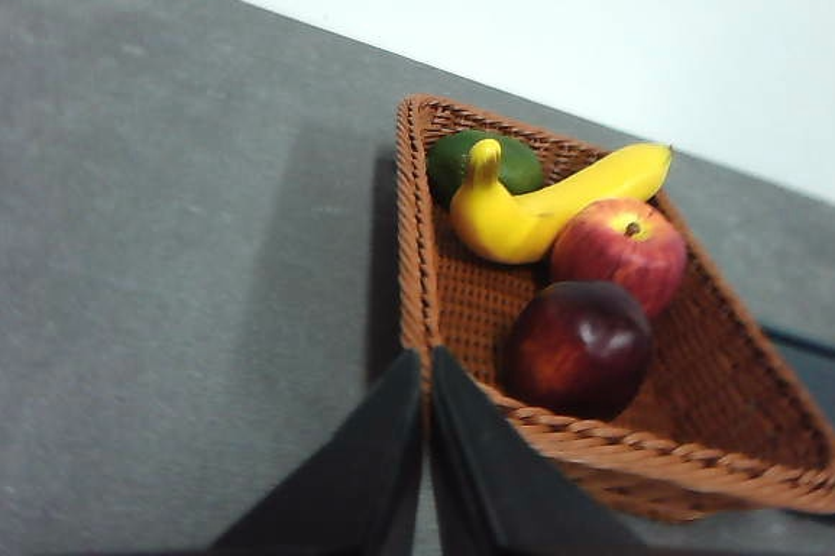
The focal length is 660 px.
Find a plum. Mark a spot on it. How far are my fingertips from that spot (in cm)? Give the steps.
Where the fingertips would meet: pixel (431, 367), depth: about 12.3 cm
Plum: pixel (578, 349), depth: about 27.8 cm
Forward = object depth - fingertip depth = 27.8 - 12.3 = 15.5 cm
Right of the fingertips: about 6.3 cm
Down from the fingertips: about 3.0 cm
Straight-line distance = sqrt(forward^2 + right^2 + down^2) = sqrt(15.5^2 + 6.3^2 + 3.0^2) = 17.0 cm
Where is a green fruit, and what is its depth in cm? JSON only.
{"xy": [452, 164], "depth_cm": 41.2}
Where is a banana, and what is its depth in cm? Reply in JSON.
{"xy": [539, 210], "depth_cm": 38.6}
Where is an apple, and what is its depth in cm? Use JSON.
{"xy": [621, 257], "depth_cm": 34.0}
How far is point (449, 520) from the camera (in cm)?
9.9
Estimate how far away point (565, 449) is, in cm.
22.3
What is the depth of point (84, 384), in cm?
24.6
